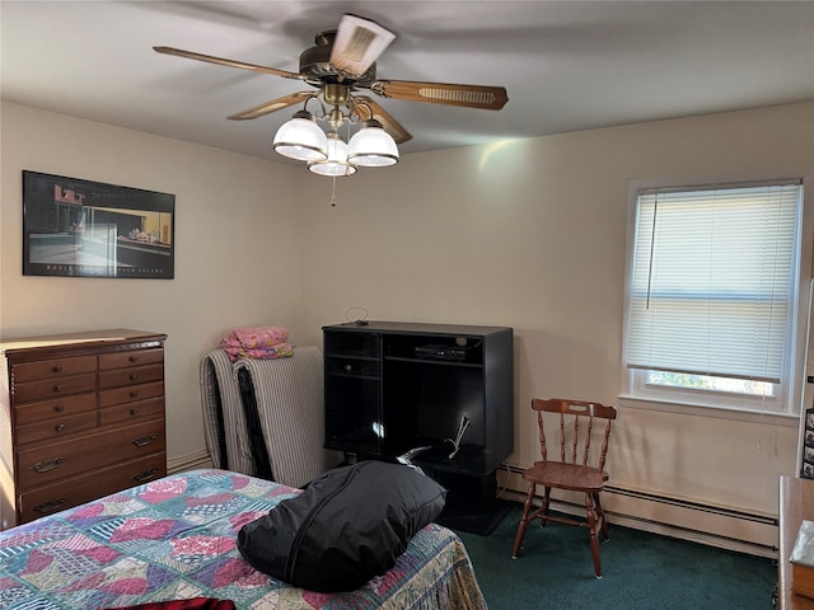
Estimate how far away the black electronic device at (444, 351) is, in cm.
324.4
